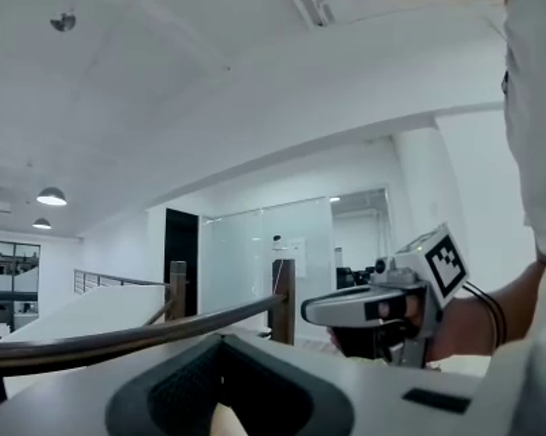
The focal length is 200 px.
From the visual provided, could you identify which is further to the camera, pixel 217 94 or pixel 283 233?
pixel 283 233

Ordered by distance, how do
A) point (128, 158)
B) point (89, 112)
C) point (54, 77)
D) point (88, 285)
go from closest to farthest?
point (54, 77) → point (89, 112) → point (128, 158) → point (88, 285)

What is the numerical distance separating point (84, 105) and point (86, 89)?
349mm

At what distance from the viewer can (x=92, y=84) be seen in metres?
1.743

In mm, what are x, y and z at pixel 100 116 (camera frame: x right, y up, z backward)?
(-2519, 1694, -2253)

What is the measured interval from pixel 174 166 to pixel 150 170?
592mm

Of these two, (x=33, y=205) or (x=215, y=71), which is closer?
(x=215, y=71)

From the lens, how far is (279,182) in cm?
396.6

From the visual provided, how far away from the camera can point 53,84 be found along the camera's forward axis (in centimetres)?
141.6

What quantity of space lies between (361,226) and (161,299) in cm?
461.8

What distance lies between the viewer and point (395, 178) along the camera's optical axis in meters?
3.143

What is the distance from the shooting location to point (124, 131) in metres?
2.725

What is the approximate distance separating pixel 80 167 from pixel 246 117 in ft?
12.910

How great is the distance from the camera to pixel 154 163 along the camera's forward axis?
8.303 ft

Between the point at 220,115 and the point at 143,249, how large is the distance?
2.427 metres

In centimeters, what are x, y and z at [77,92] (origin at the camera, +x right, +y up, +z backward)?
(-247.4, 186.0, -172.3)

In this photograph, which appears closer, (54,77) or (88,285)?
(54,77)

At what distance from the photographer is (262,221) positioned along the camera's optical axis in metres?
4.008

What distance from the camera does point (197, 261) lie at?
394.2 centimetres

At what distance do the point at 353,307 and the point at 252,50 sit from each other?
2.839 metres

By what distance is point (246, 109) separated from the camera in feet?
6.449

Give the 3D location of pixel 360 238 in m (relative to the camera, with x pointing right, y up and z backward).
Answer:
(2.118, -0.471, -4.959)

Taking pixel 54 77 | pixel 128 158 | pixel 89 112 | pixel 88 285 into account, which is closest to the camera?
pixel 54 77
